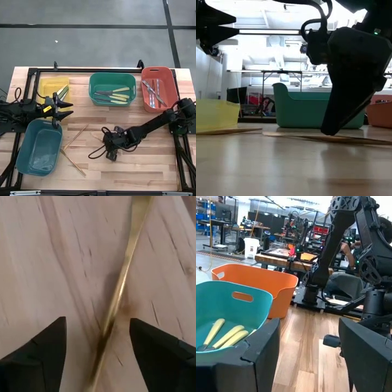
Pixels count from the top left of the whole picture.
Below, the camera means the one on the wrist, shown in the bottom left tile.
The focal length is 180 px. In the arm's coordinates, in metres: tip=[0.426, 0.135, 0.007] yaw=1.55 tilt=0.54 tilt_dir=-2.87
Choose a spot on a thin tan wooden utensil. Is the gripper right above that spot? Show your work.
Thin tan wooden utensil: at (123, 277)
Spot straight below the gripper: (104, 323)
Offset right in the picture ~ 0.014 m
Offset up in the picture ~ 0.031 m
Picture right, in the arm's axes = (cos(yaw), sin(yaw)) = (cos(1.55), sin(1.55)) = (0.021, 1.000)
Picture up, in the arm's axes = (-sin(yaw), cos(yaw)) = (-1.000, 0.021)
Move = offset right * picture right + offset up * picture up = 0.014 * (0.021, 1.000) + 0.031 * (-1.000, 0.021) = (-0.031, 0.015) m
Goal = tip + move = (0.426, 0.135) + (-0.031, 0.015) = (0.395, 0.150) m
Distance to move = sqrt((-0.031)**2 + 0.015**2) = 0.034 m
Lined up (within 0.02 m)? 0.034 >= 0.02, so no
